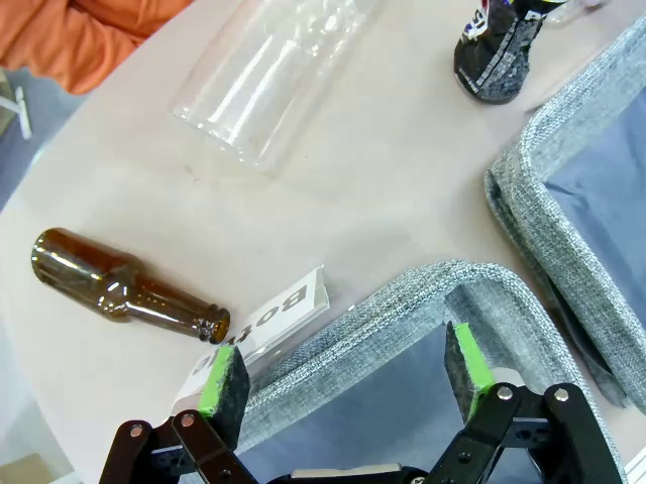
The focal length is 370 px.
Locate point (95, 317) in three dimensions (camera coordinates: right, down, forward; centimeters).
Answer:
(-20.3, 6.1, 27.7)

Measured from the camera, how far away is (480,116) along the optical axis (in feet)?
0.80

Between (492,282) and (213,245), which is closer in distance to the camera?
(492,282)

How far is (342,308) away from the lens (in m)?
0.24

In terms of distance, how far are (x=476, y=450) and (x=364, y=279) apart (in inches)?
6.95

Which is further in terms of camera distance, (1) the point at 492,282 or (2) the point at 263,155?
(2) the point at 263,155

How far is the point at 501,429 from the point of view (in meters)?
0.08

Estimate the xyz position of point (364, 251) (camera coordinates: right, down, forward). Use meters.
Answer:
(0.028, 0.003, 0.247)

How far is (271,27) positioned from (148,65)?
0.12 meters

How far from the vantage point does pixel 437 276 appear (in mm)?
168

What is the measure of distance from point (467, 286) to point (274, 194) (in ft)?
0.49

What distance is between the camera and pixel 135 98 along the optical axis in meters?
0.29

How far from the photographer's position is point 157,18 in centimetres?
36.0

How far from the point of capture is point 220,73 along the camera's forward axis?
0.28 meters

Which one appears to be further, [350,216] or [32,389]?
[32,389]

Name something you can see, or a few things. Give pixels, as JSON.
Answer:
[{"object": "large clear bottle", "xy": [268, 77]}]

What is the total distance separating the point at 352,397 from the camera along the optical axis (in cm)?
23.4

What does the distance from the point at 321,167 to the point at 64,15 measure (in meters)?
0.37
